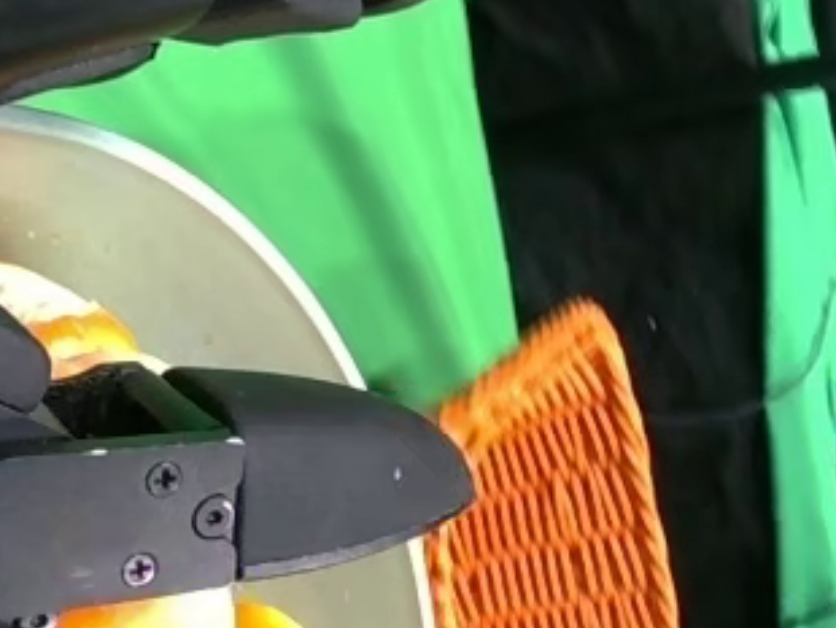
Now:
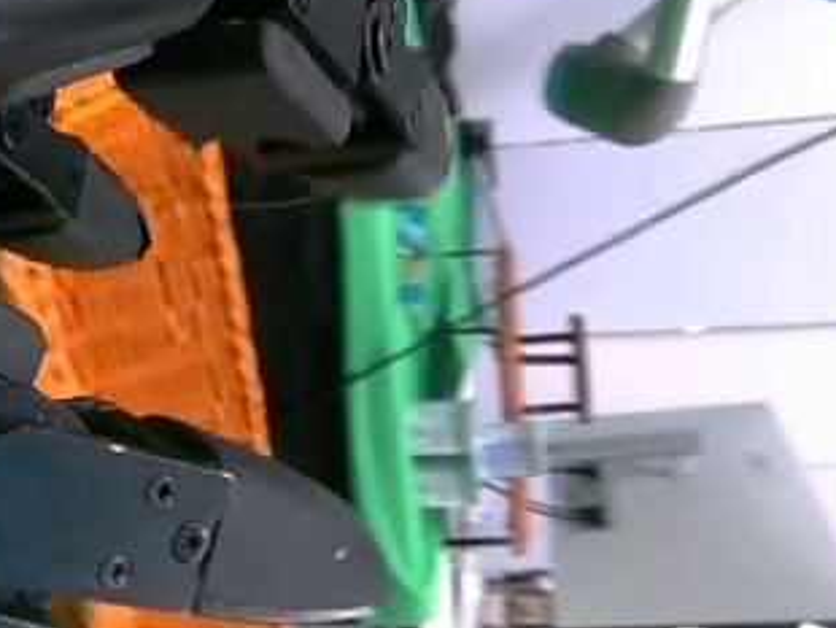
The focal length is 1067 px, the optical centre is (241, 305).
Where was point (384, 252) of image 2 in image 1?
[822, 467]
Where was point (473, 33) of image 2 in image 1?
out of view
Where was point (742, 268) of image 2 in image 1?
out of view
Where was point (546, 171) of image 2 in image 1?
out of view
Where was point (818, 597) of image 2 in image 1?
out of view
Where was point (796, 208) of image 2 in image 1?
out of view
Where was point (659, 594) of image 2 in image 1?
out of view
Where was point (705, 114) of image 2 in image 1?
out of view
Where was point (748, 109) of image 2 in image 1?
out of view
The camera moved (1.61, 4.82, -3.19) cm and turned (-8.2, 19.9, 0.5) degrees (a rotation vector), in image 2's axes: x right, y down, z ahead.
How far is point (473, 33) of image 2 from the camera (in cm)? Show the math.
In image 1: out of view, so can't triangulate
Depth ≈ 173.8 cm
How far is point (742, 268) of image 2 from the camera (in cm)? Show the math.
In image 1: out of view, so can't triangulate
Depth ≈ 177.7 cm
